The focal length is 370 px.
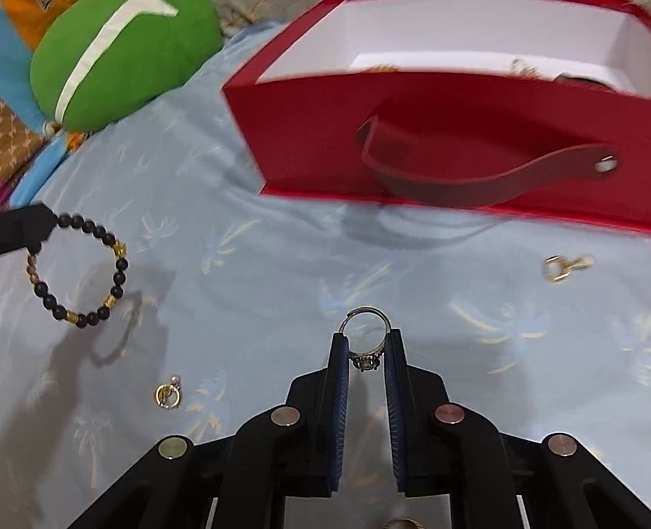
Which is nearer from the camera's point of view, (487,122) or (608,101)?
(608,101)

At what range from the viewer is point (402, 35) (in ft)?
1.140

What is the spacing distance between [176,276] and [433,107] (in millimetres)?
198

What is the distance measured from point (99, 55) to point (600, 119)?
0.667 m

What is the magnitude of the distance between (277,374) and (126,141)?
42.5cm

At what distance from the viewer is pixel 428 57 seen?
346mm

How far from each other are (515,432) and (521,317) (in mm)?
59

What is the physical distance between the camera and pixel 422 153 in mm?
193

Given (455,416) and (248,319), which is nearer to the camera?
(455,416)

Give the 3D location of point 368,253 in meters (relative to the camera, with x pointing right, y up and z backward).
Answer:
(0.025, 0.007, -0.213)

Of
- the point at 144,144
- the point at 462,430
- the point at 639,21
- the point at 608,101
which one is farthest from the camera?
the point at 144,144

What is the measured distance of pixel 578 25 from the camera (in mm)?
250

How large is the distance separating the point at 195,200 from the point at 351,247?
15.4cm

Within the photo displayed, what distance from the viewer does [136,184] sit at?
347mm

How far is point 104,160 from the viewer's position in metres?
0.427

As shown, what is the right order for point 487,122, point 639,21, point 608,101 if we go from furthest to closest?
point 639,21
point 487,122
point 608,101

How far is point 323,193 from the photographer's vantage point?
252mm

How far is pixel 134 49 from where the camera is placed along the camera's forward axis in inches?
18.68

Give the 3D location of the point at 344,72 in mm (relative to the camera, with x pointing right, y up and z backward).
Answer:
(7, 98, -170)

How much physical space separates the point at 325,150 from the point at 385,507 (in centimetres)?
19.7

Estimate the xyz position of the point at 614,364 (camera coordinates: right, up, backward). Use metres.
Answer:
(0.137, -0.050, -0.132)

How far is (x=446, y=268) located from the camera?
19.3 centimetres
